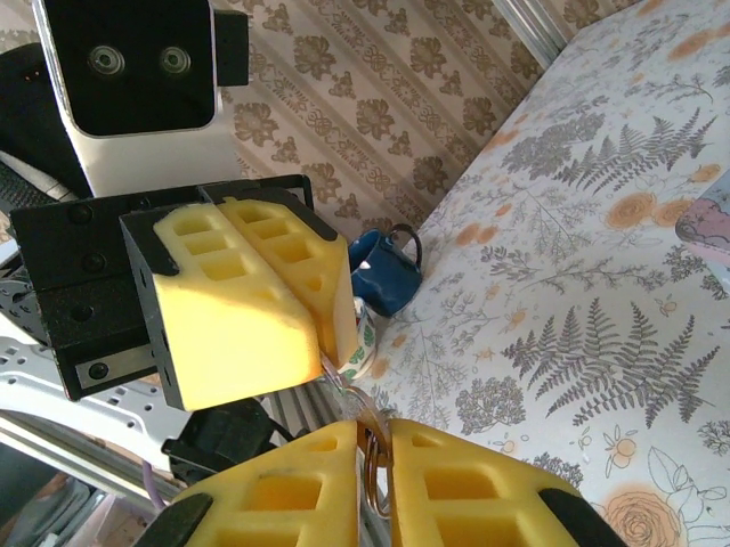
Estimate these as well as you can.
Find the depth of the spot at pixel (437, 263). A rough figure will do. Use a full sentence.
The depth of the spot at pixel (437, 263) is 0.58m.
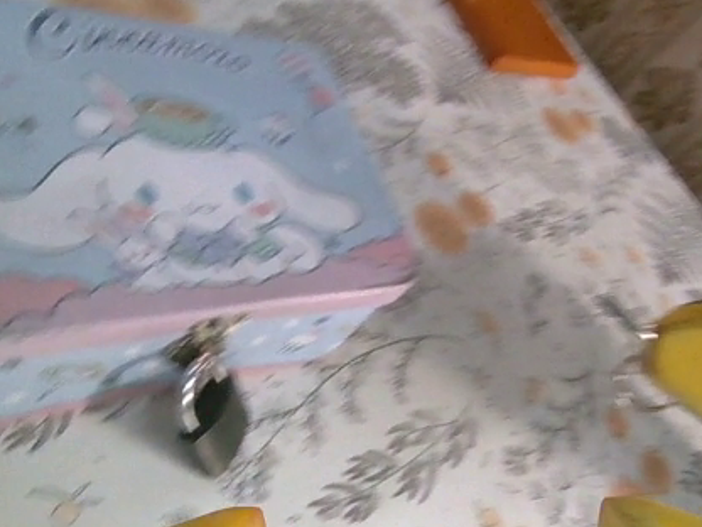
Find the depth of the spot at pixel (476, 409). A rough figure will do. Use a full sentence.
The depth of the spot at pixel (476, 409) is 0.34m.
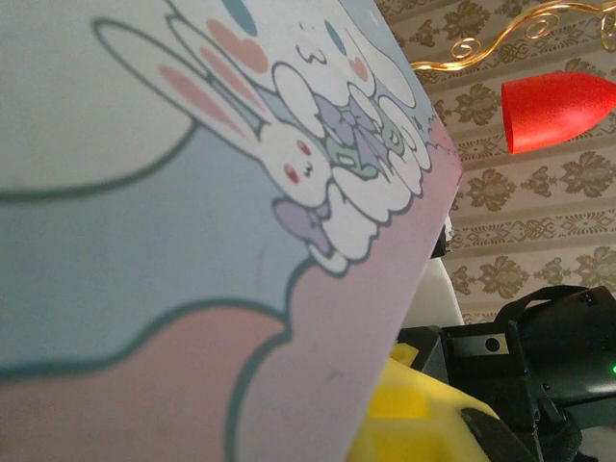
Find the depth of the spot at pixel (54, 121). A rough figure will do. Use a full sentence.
The depth of the spot at pixel (54, 121) is 0.04m.
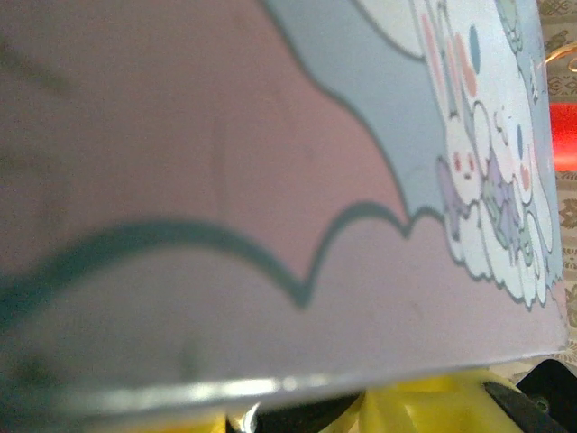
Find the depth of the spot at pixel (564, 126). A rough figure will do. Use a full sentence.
The depth of the spot at pixel (564, 126) is 0.41m.
